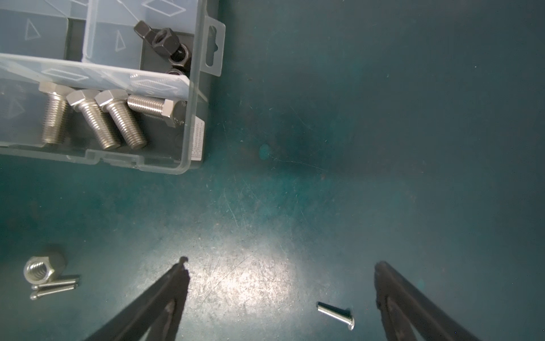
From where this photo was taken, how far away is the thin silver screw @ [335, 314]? approximately 19.8cm
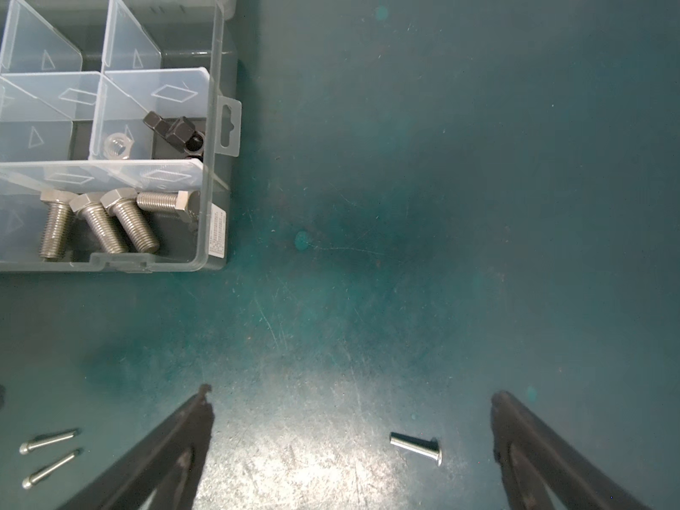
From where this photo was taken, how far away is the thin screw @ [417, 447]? approximately 21.6cm
